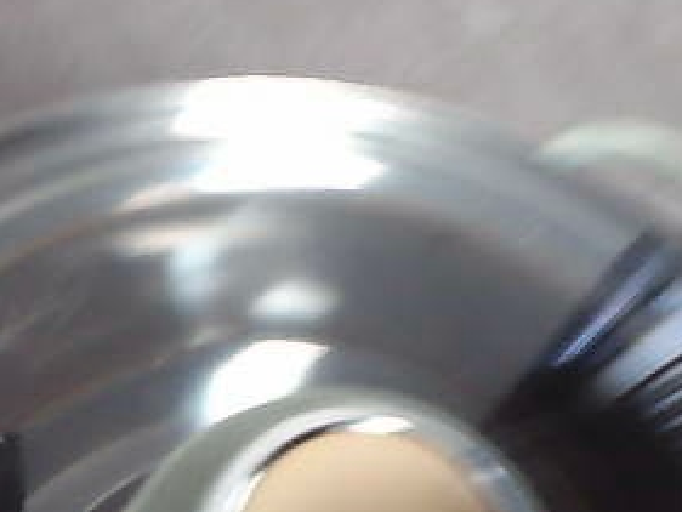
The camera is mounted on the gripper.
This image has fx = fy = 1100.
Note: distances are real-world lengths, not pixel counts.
Operator: Could you work out the distance between the point at x=520, y=74 and the point at x=355, y=158? A rough figure will do.
Robot: 20cm
Operator: Calculate the distance from the point at x=535, y=389 to the point at x=365, y=192. A rough figure will do.
Robot: 6cm
Operator: Estimate the camera's range to the point at x=355, y=158. A rough figure will do.
Robot: 27cm
Operator: what depth is the point at x=535, y=32 at
A rough figure will do.
Robot: 46cm
Operator: depth from camera for the point at x=365, y=192
A rough figure will do.
Robot: 27cm
Operator: is the camera less than 20cm away from the point at x=520, y=74
True or false?
Robot: false
